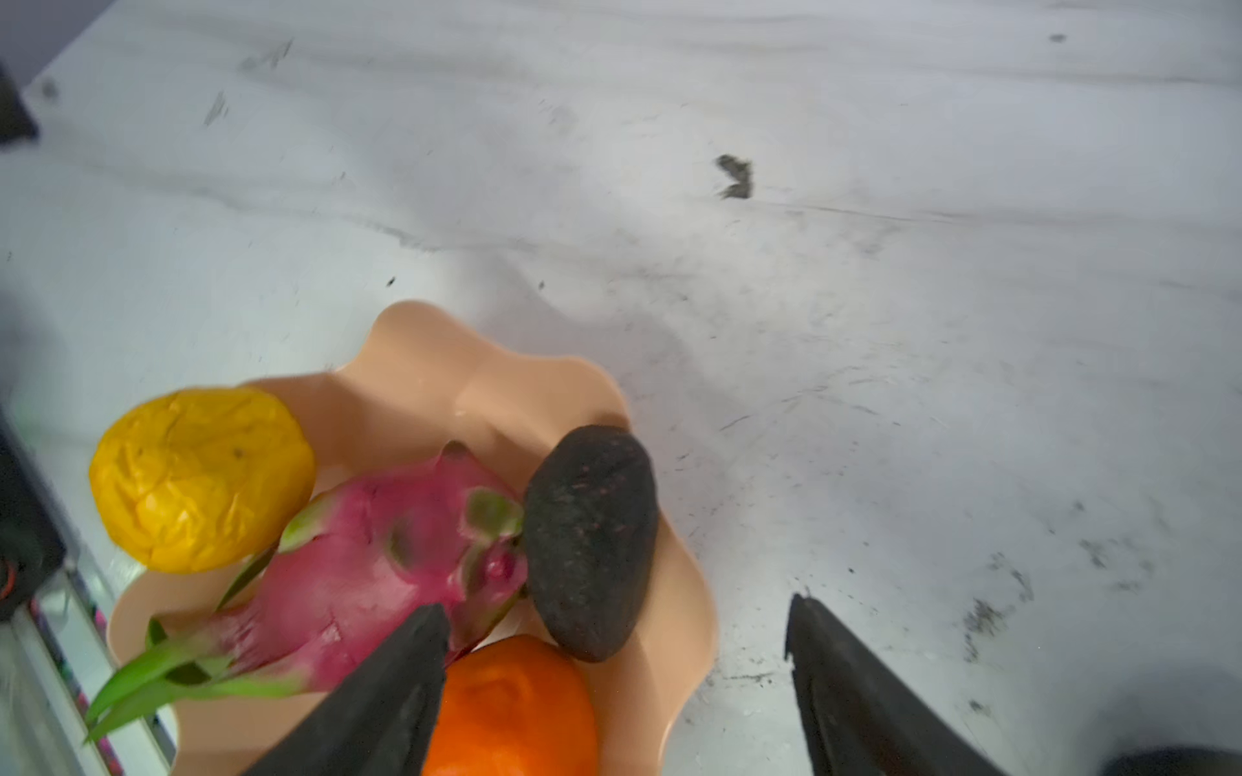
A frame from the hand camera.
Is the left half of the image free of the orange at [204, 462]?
no
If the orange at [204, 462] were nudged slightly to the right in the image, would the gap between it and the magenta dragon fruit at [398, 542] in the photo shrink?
yes
